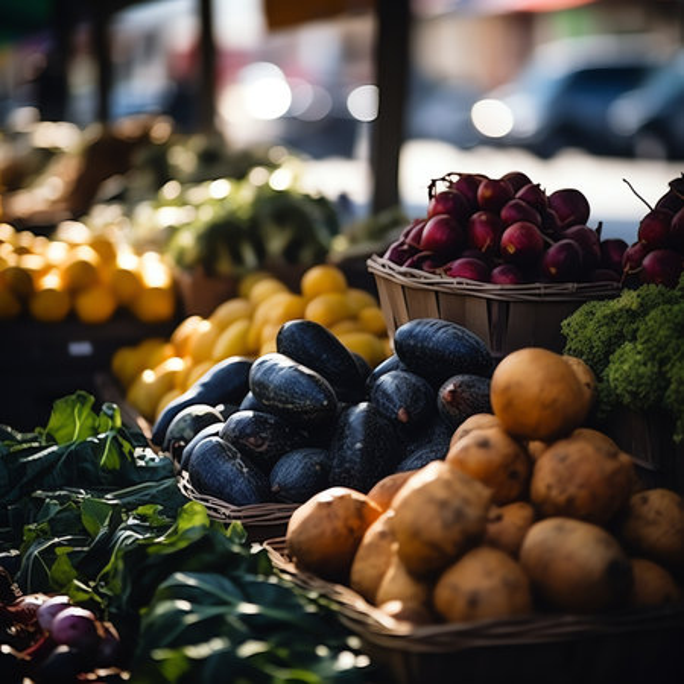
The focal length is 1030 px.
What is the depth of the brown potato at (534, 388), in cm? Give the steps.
Endpoints: (489, 394), (591, 394)
Physical size ≈ 20.2 cm
Size in the image = 591 − 489 = 102 px
Distance from the camera = focal length × physical size / size in the image = 1030 × 20.2 / 102 = 204.0 cm
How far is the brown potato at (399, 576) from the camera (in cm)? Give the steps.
Endpoints: (394, 544), (393, 601)
Physical size ≈ 10.3 cm
Size in the image = √((394 − 393)² + (601 − 544)²) = 57 px
Distance from the camera = focal length × physical size / size in the image = 1030 × 10.3 / 57 = 186.1 cm
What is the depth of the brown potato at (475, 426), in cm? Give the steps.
Endpoints: (449, 445), (500, 423)
Physical size ≈ 11.7 cm
Size in the image = √((500 − 449)² + (445 − 423)²) = 56 px
Distance from the camera = focal length × physical size / size in the image = 1030 × 11.7 / 56 = 215.2 cm
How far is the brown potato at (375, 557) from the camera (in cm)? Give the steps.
Endpoints: (391, 511), (358, 594)
Physical size ≈ 17.1 cm
Size in the image = √((391 − 358)² + (594 − 511)²) = 89 px
Distance from the camera = focal length × physical size / size in the image = 1030 × 17.1 / 89 = 197.9 cm
